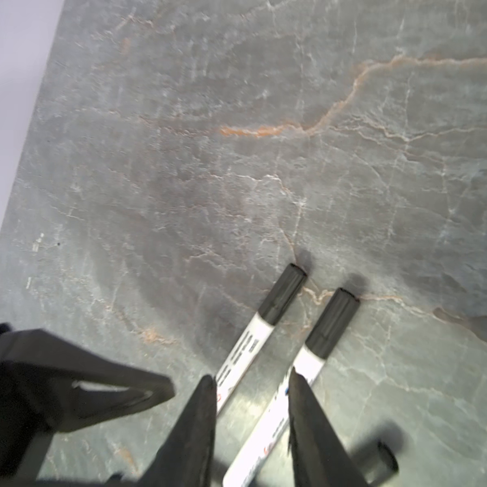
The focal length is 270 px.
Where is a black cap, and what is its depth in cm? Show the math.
Pixel: (289, 285)
Edge pixels: (264, 319), (300, 268)
Size in the image = √((300 - 264)² + (319 - 268)²) = 62 px
Real size ≈ 3.5 cm
Distance = focal length · real size / size in the image = 270 · 3.5 / 62 = 15.2 cm
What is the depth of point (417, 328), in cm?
12.8
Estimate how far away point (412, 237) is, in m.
0.133
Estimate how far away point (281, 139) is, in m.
0.178
